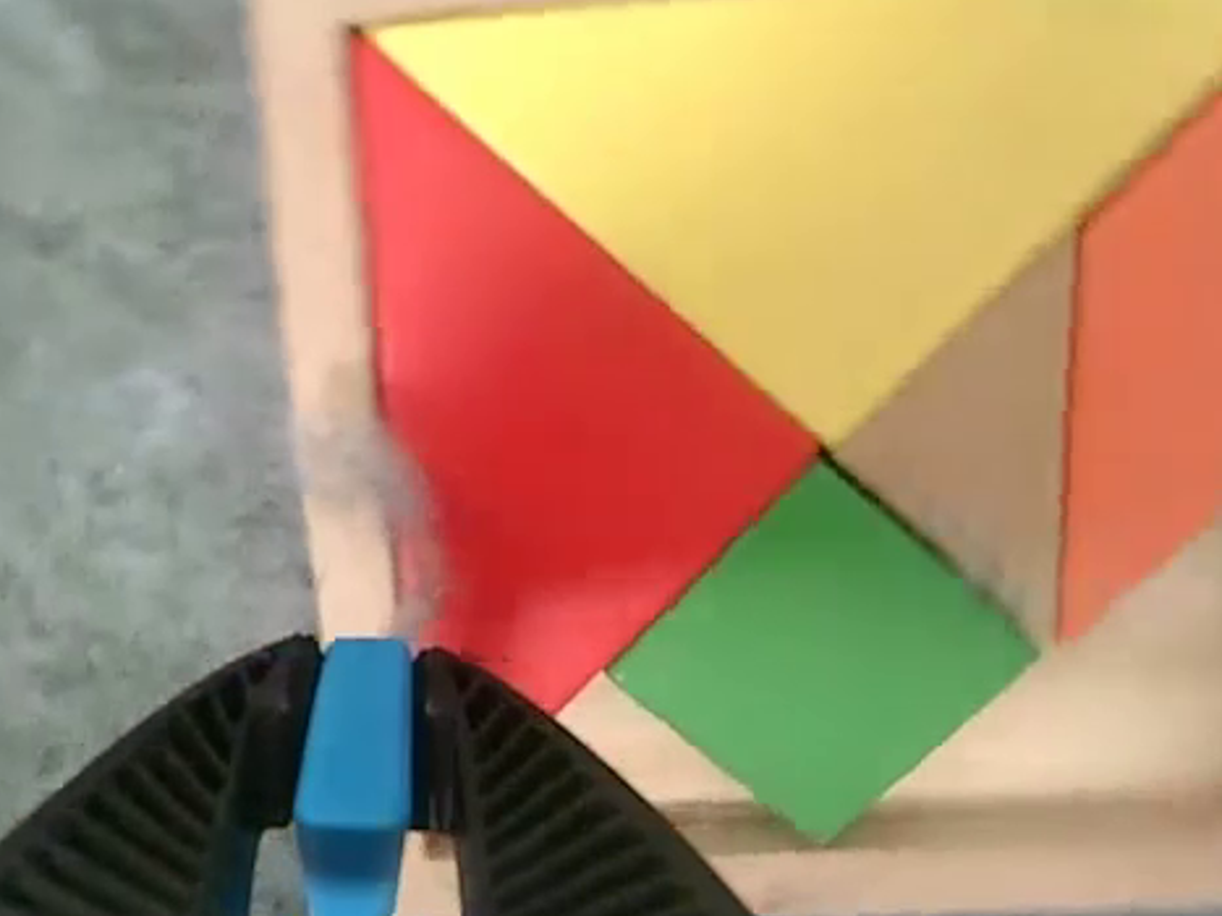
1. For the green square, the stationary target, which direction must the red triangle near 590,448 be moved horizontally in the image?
right
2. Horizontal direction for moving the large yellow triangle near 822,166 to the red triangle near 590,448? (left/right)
left
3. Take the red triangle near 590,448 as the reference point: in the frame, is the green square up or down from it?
down
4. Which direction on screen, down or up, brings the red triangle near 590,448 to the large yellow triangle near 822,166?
up
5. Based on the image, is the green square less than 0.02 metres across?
no
